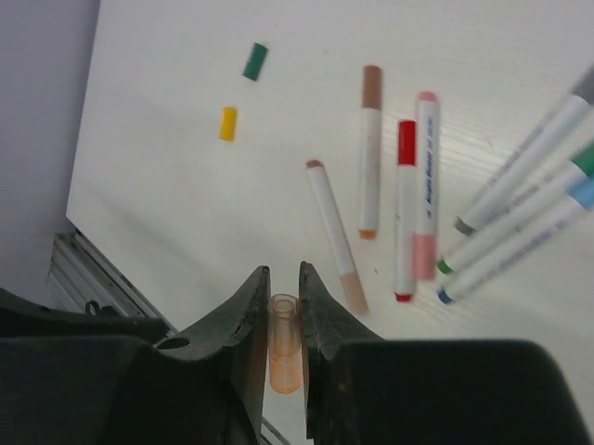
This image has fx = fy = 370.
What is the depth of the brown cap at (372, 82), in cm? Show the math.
True span ~ 3.0 cm
Edges: (371, 107), (373, 66)
Span in the image = sqrt((373 - 371)**2 + (107 - 66)**2) = 41 px
Distance from the camera = focal length * true span / span in the image = 370 * 3.0 / 41 = 27.1 cm
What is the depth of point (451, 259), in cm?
22.7
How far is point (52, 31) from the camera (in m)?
0.49
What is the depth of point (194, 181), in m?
0.38
